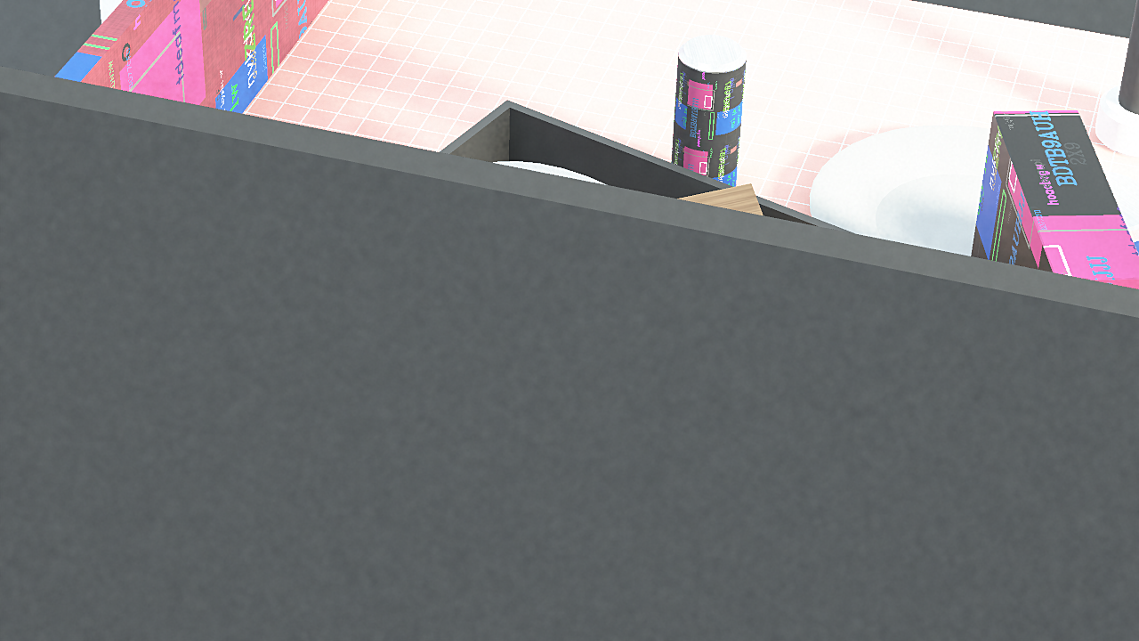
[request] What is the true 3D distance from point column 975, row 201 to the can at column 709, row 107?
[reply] about 0.24 metres
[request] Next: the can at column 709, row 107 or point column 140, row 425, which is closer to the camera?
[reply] point column 140, row 425
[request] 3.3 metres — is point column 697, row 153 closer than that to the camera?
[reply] yes
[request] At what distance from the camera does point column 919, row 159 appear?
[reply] about 2.09 metres
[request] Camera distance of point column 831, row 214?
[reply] about 2.02 metres
